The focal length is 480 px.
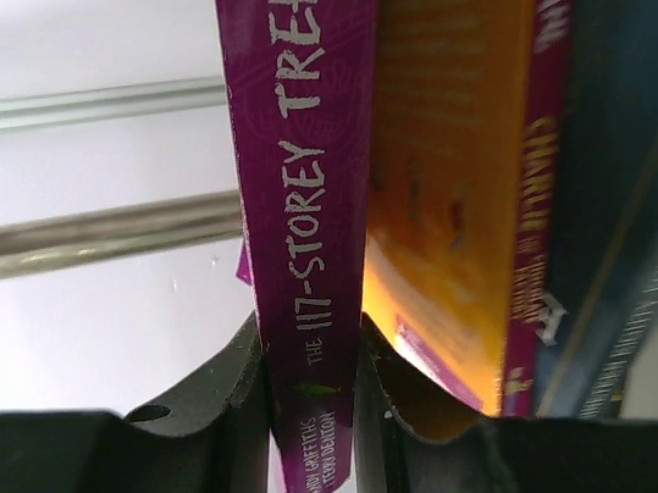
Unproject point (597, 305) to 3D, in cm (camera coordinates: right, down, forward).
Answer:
(5.8, 1.3, 10.2)

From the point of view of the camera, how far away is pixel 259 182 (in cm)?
8.4

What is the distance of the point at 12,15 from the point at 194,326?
0.391 meters

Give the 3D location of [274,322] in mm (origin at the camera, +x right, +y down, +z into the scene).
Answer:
(-12, 16, 102)

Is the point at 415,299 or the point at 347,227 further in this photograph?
the point at 415,299

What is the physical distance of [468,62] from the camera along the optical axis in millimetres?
99

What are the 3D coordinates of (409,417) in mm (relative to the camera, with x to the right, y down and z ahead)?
(12, 26, 71)

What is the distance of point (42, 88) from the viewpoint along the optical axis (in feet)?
1.795

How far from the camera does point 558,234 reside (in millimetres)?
104

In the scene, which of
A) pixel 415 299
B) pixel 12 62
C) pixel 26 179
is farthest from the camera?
pixel 26 179

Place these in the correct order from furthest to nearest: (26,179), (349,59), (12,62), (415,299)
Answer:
(26,179)
(12,62)
(415,299)
(349,59)

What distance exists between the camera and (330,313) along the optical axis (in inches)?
4.10

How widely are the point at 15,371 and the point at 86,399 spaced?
90 millimetres

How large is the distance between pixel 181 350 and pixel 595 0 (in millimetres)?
624

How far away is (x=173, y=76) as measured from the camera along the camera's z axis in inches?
23.11

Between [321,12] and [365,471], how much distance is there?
0.088 m

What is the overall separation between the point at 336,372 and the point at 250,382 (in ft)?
0.103

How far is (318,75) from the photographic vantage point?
0.249ft

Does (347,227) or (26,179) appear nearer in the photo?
(347,227)

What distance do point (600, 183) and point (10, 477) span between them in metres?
0.100

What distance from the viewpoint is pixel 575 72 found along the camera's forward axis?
0.294ft

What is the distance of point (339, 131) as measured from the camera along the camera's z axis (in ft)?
0.268

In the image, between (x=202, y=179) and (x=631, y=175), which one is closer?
(x=631, y=175)
